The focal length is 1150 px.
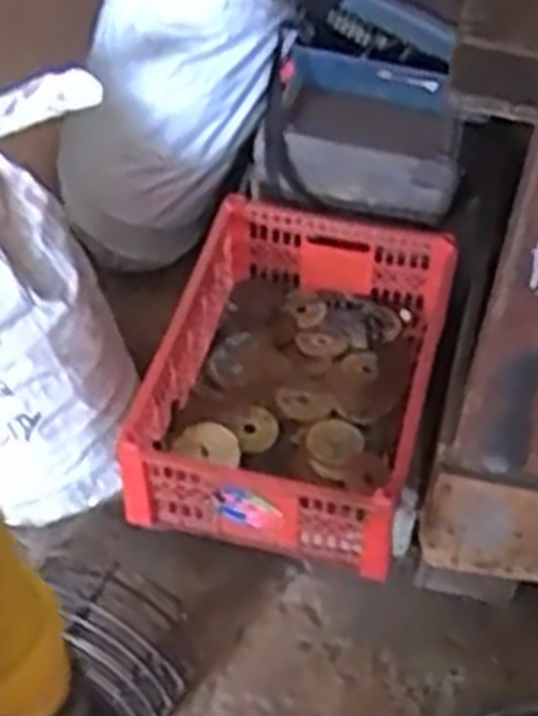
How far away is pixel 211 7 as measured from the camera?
1.44 metres

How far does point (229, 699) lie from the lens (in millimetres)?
1370

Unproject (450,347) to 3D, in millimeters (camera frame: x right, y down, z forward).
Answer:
(240, -14, 1513)

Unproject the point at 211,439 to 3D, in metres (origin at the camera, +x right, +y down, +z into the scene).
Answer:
(-0.068, 0.097, 1.356)

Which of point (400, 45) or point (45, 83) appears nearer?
point (45, 83)

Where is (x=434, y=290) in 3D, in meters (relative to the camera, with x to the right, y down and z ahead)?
(0.219, -0.088, 1.516)

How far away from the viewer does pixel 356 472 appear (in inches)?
53.03

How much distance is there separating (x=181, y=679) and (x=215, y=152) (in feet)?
2.28

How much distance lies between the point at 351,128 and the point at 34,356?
0.51 metres

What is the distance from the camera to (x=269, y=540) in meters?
1.31

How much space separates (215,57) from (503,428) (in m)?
0.63

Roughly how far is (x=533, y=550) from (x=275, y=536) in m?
0.30

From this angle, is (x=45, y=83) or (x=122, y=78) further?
(x=122, y=78)

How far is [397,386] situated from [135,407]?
0.34 m

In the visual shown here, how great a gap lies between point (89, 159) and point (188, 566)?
588 millimetres

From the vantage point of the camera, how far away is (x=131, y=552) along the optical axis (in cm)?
147.2

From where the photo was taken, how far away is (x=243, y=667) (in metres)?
1.40

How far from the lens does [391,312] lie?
5.029 feet

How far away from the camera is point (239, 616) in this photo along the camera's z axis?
1.43 m

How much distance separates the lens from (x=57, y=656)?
1.858ft
